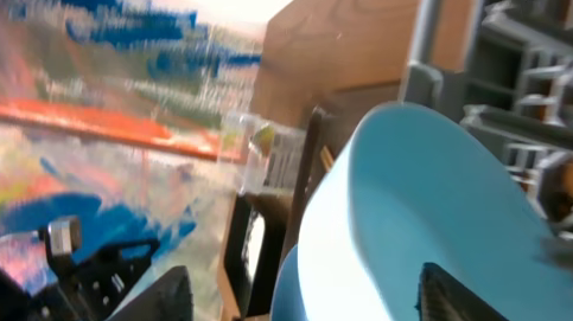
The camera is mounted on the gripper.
Looking at the surface at (272, 293) and the surface at (218, 166), the one further back is the surface at (218, 166).
The distance between the camera and the surface at (152, 88) comes out to 1093 millimeters.
The surface at (205, 14) appears at a camera distance of 1102 millimeters.
The surface at (572, 192) sits 217 millimeters from the camera.
From the viewpoint of this photo, the surface at (139, 36) is 1065 millimeters away.
The Euclidean distance from the surface at (205, 14) to the surface at (572, 192) measures 1063 millimeters.
